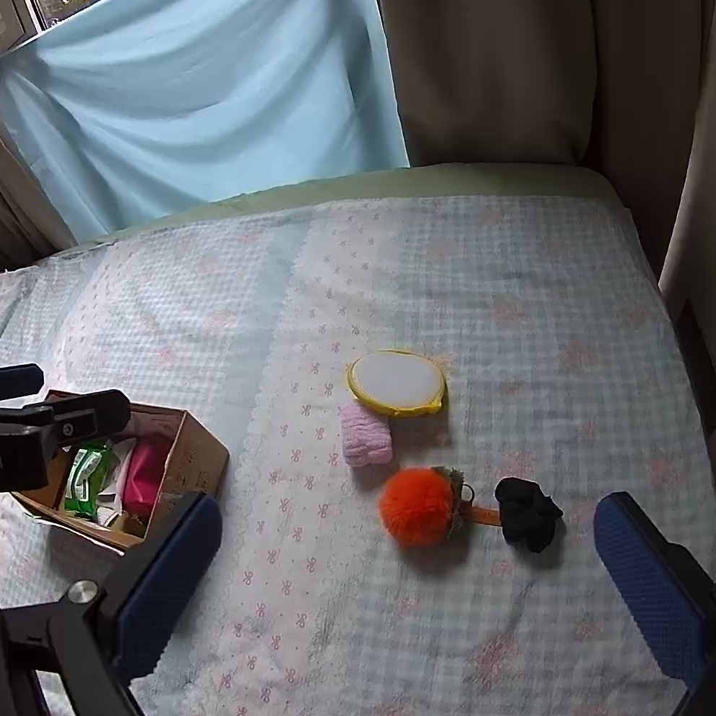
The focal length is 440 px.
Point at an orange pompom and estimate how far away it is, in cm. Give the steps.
Position in the image: (417, 497)
Edge pixels: (415, 468), (417, 545)
Span in the image = sqrt((417 - 415)^2 + (545 - 468)^2) = 77 px
Physical span: about 7.2 cm
Depth = focal length * physical span / span in the image = 440 * 7.2 / 77 = 41.1 cm
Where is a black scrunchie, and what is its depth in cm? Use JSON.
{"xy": [529, 514], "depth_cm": 37.0}
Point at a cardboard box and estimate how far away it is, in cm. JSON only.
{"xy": [197, 458], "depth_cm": 45.3}
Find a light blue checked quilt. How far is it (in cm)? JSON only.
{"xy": [333, 670], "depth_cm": 34.9}
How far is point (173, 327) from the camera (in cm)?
67.1
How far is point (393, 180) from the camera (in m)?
0.79
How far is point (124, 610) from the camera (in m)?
0.06
